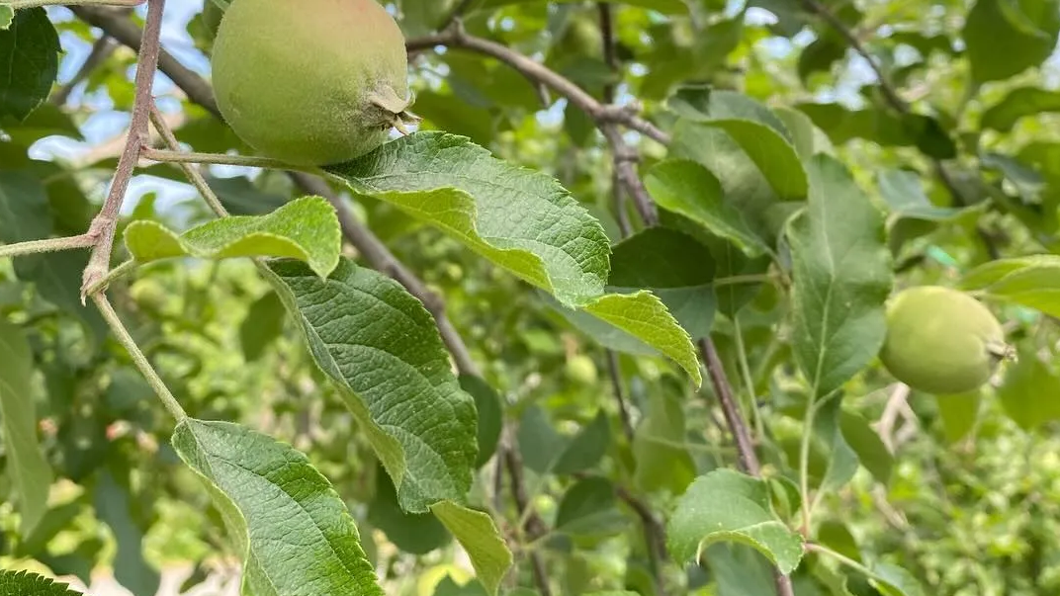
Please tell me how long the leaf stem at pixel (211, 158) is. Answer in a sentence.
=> My estimate is 1.1 in.
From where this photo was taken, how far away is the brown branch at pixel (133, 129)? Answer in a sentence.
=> The camera is 9.9 in from the brown branch at pixel (133, 129).
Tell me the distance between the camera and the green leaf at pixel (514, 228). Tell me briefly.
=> Roughly 9.8 in from the viewpoint.
